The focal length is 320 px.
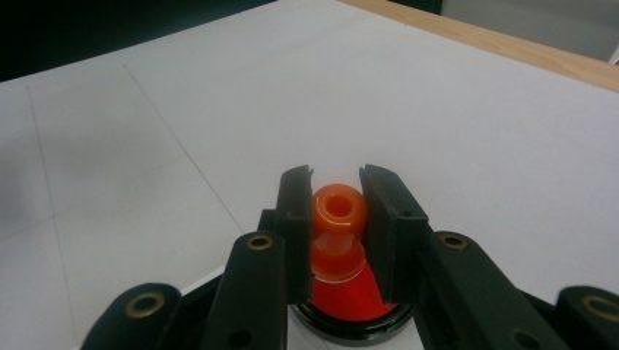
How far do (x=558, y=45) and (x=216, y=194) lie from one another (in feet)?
5.32

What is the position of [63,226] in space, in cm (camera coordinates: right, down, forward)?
(-15.5, 3.3, 19.9)

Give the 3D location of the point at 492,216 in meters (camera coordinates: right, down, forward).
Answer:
(0.105, 0.024, 0.180)

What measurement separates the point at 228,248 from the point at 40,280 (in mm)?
104

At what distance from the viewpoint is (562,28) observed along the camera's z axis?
1.25 meters

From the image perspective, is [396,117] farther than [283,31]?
No

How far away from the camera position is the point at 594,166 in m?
0.20

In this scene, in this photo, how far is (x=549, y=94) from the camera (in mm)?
260

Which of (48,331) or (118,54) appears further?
(118,54)

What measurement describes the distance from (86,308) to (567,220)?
0.26 metres

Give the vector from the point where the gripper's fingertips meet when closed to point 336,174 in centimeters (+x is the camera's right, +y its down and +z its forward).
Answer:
(1.0, -0.7, 10.1)

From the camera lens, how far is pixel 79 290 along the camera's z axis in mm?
167

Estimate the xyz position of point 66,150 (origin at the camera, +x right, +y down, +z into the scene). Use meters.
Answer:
(-0.195, -0.019, 0.253)

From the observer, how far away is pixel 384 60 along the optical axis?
0.32 metres

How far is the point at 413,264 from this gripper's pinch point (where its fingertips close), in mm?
43

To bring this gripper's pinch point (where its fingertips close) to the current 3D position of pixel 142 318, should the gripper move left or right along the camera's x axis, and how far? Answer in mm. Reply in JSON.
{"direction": "left", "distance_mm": 37}

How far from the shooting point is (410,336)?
13.9cm

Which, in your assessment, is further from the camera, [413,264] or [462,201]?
[462,201]

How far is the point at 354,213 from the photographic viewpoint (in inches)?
3.59

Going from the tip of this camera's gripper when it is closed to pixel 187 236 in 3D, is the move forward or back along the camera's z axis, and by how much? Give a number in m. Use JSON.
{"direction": "forward", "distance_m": 0.074}

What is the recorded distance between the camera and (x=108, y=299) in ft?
0.53

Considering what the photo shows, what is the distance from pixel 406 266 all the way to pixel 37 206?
24.9cm

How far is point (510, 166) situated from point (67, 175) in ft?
1.02

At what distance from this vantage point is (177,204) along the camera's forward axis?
205mm

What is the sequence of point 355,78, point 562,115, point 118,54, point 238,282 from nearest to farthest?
point 238,282 < point 562,115 < point 355,78 < point 118,54

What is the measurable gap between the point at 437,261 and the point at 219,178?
17.8cm

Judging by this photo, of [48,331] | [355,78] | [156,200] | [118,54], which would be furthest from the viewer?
[118,54]
